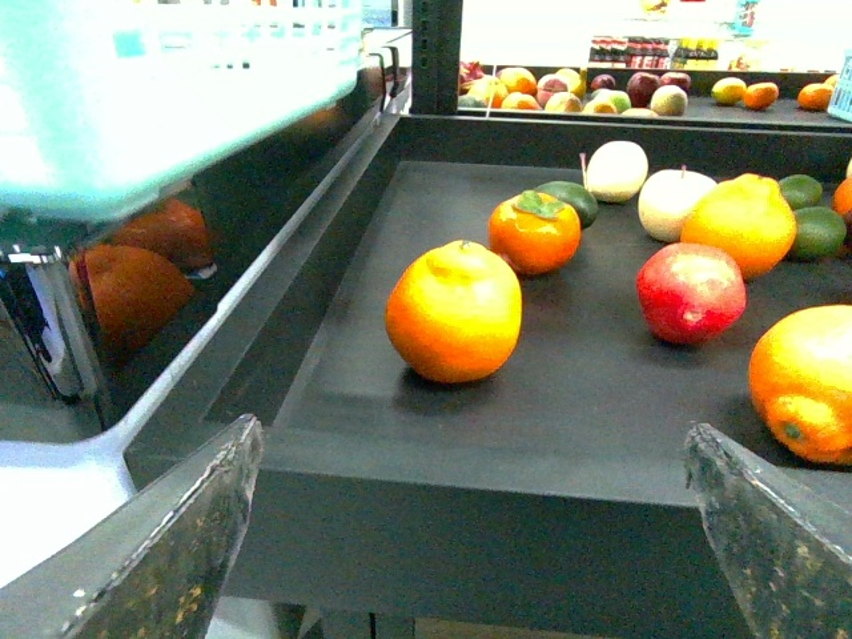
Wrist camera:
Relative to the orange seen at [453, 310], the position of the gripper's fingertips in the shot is lower.
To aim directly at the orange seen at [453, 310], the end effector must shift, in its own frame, down.
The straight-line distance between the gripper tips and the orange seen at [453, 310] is 22 cm.
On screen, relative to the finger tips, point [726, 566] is lower.
